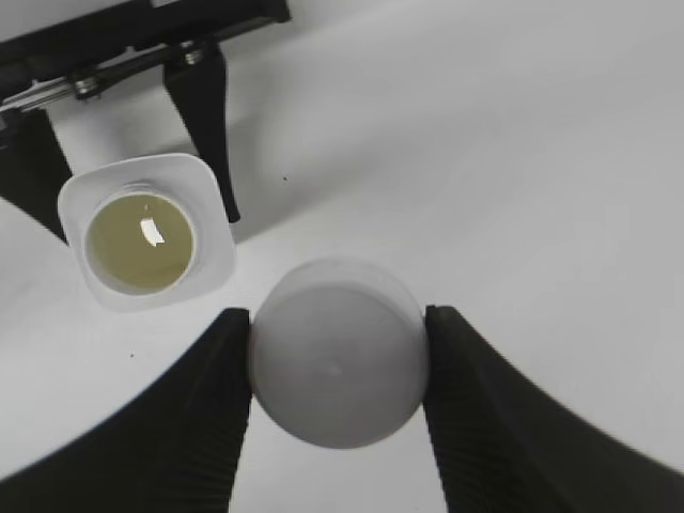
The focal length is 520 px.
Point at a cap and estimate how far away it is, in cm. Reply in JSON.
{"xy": [339, 367], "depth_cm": 10.1}
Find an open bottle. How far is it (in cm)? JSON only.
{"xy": [144, 229], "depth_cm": 16.6}
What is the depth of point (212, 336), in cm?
10.1
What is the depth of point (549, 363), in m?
0.343
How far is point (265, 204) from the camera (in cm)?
29.6
